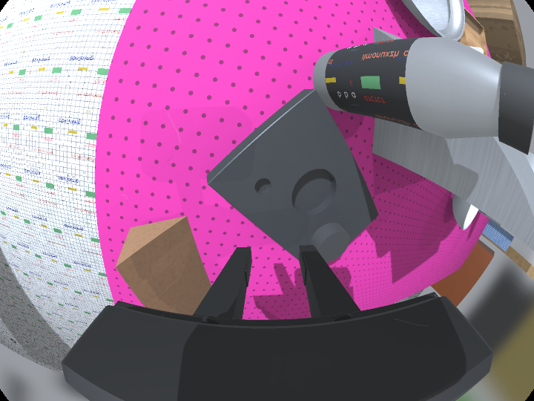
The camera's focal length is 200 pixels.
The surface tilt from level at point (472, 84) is 70 degrees.
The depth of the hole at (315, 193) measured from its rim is 0.7 centimetres.
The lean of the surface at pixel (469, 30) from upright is 89 degrees.
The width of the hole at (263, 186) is 1.1 centimetres.
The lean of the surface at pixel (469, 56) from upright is 21 degrees.
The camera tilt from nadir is 33 degrees.
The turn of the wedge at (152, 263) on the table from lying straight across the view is 87 degrees.
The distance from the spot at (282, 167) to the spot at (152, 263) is 10.3 centimetres.
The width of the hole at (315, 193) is 3.6 centimetres.
